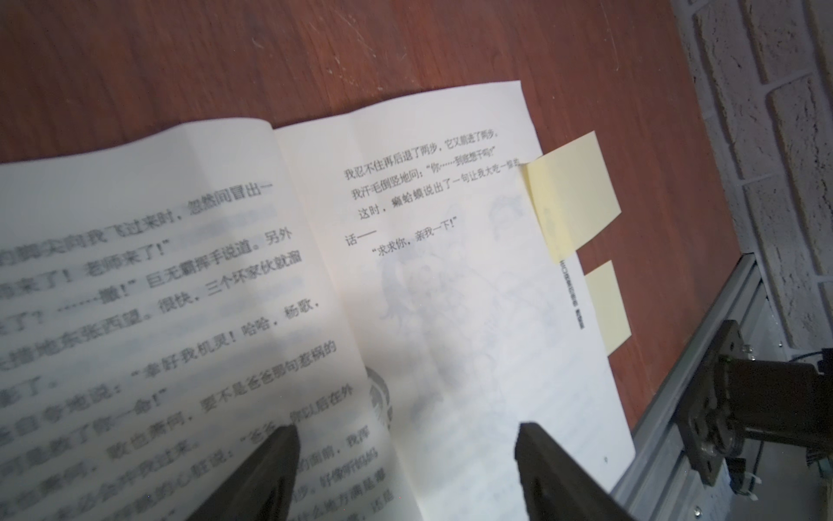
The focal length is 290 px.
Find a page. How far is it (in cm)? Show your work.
Pixel: (473, 319)
Endpoints: (394, 99), (513, 454)
Apparent size = sqrt((513 - 394)^2 + (454 - 99)^2) = 374 px
Real size: about 18.3 cm
Distance = focal length * real size / apparent size = 290 * 18.3 / 374 = 14.2 cm
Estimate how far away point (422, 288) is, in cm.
13.8
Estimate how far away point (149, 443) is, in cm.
8.8
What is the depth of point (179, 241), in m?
0.10
